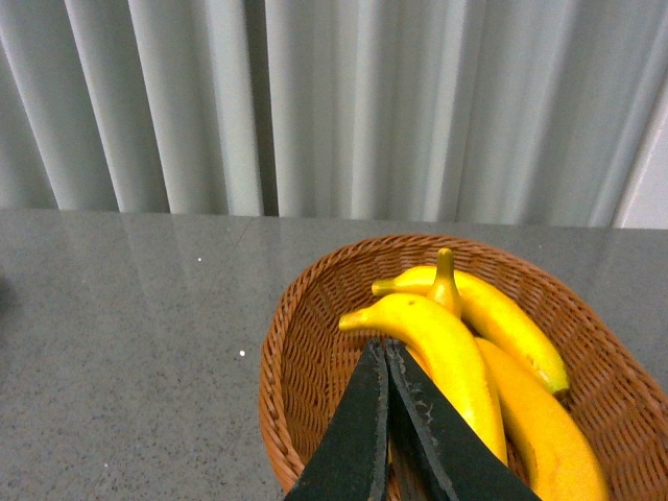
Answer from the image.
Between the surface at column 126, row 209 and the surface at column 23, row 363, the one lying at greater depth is the surface at column 126, row 209.
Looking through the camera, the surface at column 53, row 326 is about 0.411m away.
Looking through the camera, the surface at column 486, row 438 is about 0.225m away.
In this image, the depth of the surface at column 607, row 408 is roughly 0.285m.
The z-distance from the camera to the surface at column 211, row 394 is 0.339m.
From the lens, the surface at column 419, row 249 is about 0.433m away.
